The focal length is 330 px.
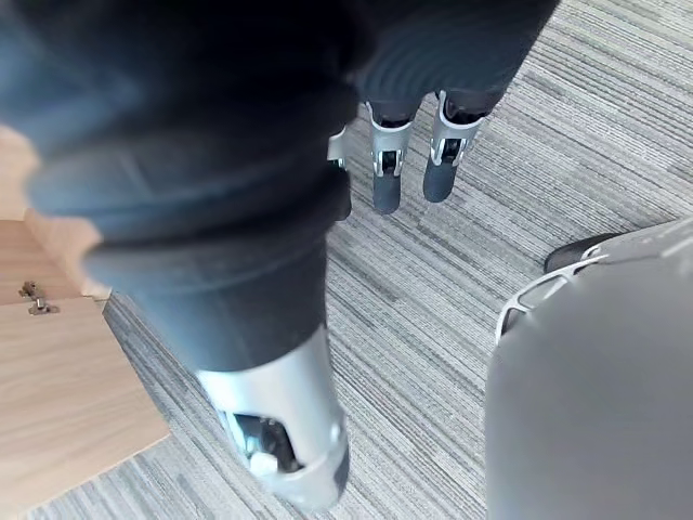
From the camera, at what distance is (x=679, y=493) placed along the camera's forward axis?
124mm

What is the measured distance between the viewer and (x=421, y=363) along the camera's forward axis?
560mm

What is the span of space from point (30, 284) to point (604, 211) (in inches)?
44.52

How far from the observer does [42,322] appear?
71.4cm

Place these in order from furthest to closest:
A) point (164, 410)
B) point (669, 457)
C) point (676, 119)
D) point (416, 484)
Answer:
point (164, 410), point (416, 484), point (676, 119), point (669, 457)

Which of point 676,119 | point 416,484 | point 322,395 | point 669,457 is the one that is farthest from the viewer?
point 416,484

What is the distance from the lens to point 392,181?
0.565ft

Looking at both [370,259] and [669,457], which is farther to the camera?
[370,259]

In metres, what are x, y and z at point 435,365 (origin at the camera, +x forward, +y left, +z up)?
(0.552, -0.166, -0.155)

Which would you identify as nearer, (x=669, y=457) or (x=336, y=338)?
(x=669, y=457)

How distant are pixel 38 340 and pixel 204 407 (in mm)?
373

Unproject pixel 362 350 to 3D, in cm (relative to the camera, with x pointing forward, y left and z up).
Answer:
(60.4, -4.6, -14.2)

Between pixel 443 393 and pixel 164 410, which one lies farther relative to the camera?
pixel 164 410

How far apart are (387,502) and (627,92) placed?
0.747m

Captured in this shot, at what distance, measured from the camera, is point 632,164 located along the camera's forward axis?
43.0 cm

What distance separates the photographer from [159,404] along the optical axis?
764 millimetres

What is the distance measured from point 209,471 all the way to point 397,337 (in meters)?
0.608

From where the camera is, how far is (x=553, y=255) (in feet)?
1.535

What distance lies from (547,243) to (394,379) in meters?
0.326

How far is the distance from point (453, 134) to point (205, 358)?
13.2cm

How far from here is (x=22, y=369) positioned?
0.626 metres

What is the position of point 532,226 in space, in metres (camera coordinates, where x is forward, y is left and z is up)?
(0.480, -0.285, 0.068)

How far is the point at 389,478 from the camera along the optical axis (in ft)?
1.977
